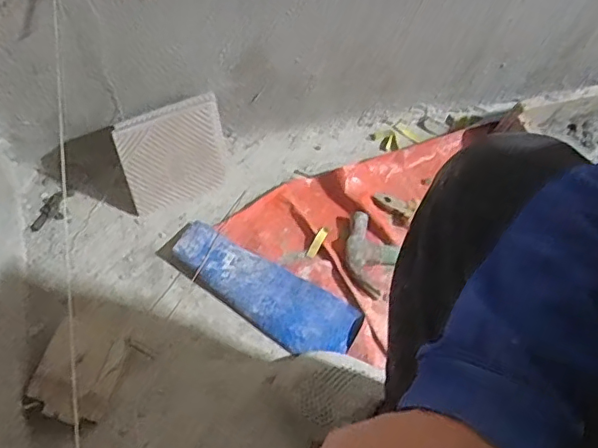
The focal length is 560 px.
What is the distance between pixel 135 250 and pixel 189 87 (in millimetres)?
251

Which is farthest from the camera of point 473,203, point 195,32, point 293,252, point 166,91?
point 293,252

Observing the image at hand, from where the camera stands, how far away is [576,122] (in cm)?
98.7

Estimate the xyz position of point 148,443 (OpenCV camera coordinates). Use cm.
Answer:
(-18.9, 27.4, 69.7)

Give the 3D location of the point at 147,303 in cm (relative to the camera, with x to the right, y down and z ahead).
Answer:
(-21.6, 11.3, 78.5)

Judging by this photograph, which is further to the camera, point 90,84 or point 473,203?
point 90,84

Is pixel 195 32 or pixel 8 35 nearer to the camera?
pixel 8 35

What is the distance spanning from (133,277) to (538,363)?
64.7 centimetres

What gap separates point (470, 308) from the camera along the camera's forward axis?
0.929ft

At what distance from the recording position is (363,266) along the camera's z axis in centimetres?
83.1

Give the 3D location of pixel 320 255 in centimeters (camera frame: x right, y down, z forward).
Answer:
(3.1, 4.7, 84.0)

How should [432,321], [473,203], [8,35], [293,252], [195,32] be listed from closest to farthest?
[473,203]
[432,321]
[8,35]
[195,32]
[293,252]

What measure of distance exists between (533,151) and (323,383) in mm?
430

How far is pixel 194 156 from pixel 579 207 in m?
0.606

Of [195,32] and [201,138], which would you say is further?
[201,138]

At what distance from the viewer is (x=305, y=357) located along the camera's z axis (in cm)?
73.9

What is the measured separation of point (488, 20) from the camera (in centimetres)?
88.2

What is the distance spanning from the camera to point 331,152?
0.938 metres

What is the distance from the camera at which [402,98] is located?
945mm

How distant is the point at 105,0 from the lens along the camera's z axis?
1.997 feet

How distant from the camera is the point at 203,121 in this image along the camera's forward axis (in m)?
0.799

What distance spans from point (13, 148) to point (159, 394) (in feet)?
1.352

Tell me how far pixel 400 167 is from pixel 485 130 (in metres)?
0.183
